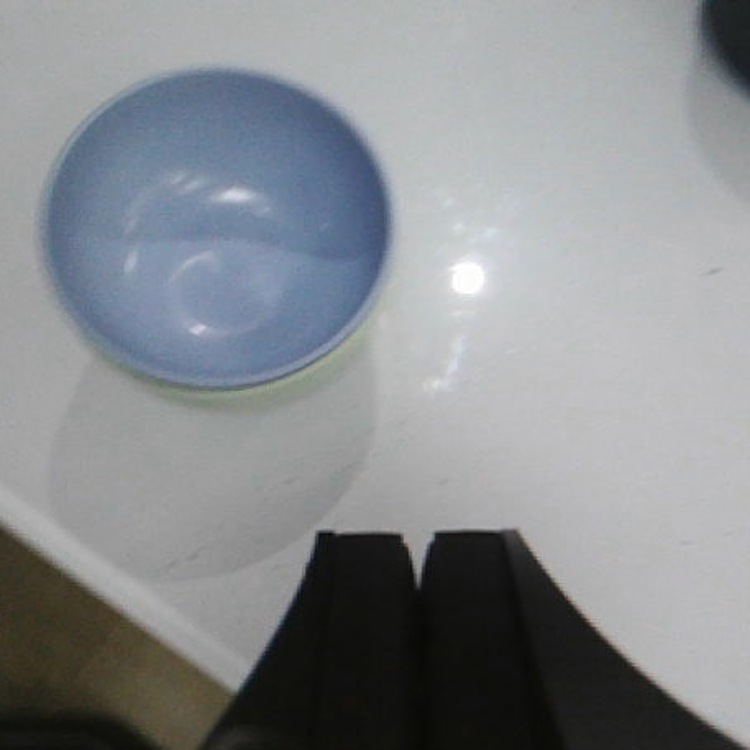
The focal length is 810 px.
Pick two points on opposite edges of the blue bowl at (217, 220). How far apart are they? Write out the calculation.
Actual size: about 13.2 cm
Edges: (43, 228), (388, 228)
Size in the image = 388 - 43 = 345 px
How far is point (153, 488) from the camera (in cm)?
34.5
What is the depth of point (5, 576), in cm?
107.7
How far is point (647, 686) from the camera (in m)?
0.079
